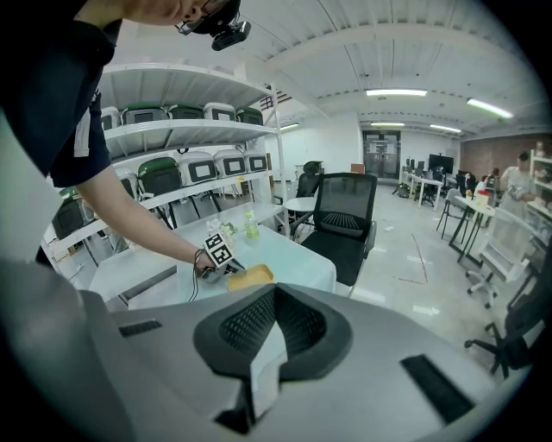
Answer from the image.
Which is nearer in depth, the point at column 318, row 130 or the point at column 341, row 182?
the point at column 341, row 182
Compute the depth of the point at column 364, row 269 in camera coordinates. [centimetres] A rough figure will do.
121 cm
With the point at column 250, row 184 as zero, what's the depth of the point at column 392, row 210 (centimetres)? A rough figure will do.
61 cm
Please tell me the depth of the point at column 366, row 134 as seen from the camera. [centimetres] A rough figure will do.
411 cm
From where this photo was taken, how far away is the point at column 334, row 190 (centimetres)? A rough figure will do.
102 cm
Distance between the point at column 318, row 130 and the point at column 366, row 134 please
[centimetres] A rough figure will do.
224 cm
